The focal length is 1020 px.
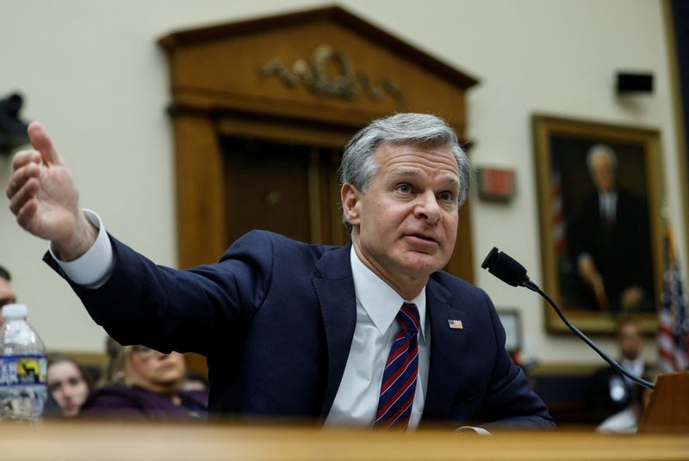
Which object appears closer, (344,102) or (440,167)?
(440,167)

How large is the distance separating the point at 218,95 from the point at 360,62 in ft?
4.50

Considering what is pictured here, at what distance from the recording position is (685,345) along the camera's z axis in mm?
8414

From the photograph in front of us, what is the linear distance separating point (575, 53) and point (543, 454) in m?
8.89

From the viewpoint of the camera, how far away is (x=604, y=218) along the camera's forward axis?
9.34 meters

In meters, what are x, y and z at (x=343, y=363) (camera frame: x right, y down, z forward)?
(0.00, 0.31, 2.35)

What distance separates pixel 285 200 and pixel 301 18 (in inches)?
54.3

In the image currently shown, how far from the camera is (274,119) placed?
7.43 metres

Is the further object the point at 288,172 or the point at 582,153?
the point at 582,153

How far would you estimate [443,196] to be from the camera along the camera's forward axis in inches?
105

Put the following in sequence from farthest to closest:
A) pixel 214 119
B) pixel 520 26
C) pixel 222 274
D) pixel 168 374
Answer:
pixel 520 26 → pixel 214 119 → pixel 168 374 → pixel 222 274

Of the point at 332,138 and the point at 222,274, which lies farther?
the point at 332,138

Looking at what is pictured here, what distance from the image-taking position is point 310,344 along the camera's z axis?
2.37m

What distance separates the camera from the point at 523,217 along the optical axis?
8883 millimetres

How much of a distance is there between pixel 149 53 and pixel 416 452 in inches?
252

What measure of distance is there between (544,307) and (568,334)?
1.27 ft

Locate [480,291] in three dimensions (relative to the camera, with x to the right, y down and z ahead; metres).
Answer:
(0.38, 0.17, 2.87)

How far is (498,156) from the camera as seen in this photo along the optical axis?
8812 mm

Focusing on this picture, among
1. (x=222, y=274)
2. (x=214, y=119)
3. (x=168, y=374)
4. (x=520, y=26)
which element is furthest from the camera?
(x=520, y=26)

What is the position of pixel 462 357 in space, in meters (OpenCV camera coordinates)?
(0.30, 0.32, 2.57)

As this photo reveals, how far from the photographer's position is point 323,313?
7.90 ft

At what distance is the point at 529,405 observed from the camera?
2703 mm

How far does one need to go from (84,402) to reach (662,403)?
255cm
